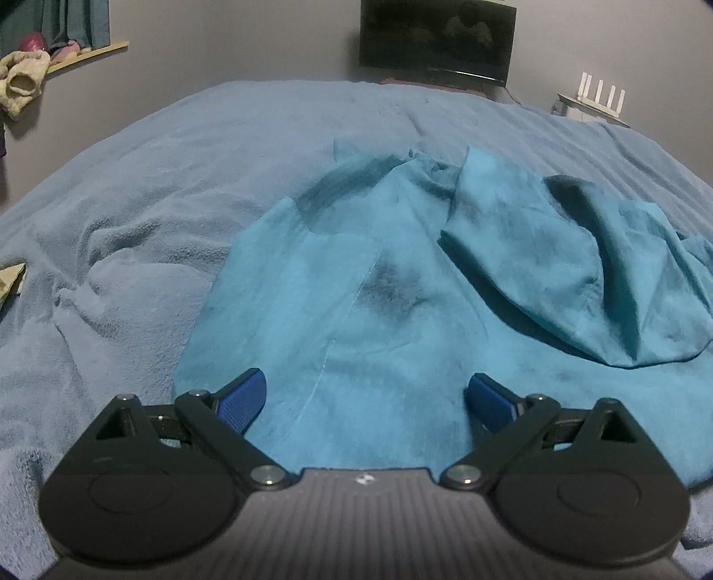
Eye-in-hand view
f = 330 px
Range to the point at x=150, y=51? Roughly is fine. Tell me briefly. The distance from the camera to the point at x=150, y=51 is 120 cm.
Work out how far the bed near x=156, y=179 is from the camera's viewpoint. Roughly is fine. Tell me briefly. The bed near x=156, y=179 has a depth from the camera of 33 cm.
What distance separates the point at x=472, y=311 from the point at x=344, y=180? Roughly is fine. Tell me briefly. The distance of the point at x=472, y=311 from the point at x=344, y=180 is about 14 cm.
